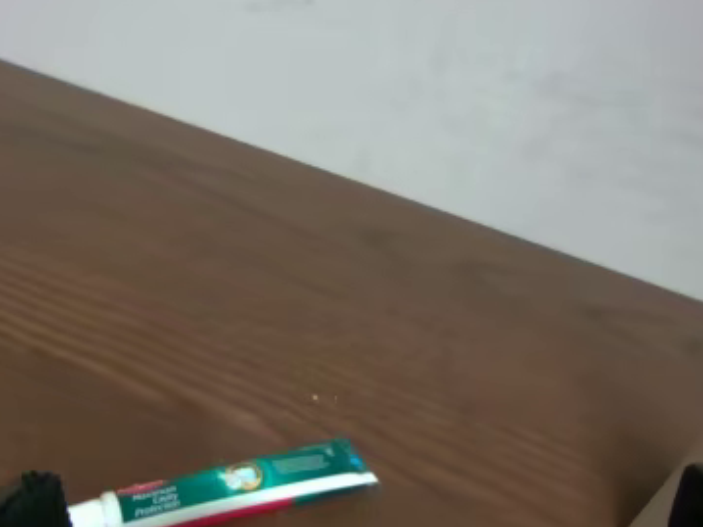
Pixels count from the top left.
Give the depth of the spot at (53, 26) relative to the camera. 58.8 cm
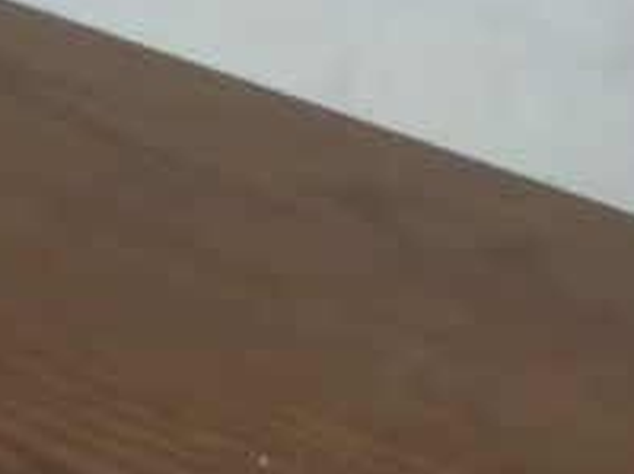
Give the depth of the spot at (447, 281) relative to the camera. 49.1 cm
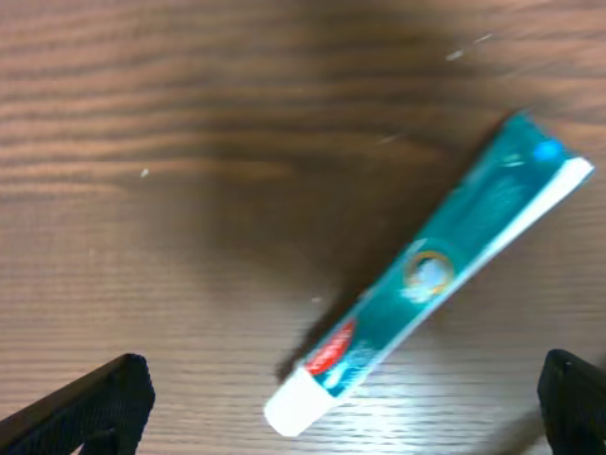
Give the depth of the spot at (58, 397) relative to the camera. 7.3 cm
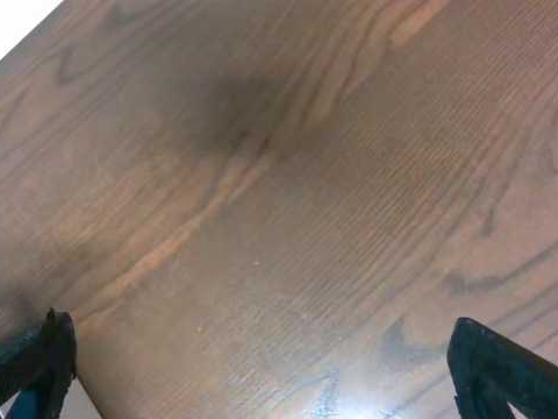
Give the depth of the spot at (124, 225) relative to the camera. 38.4 cm
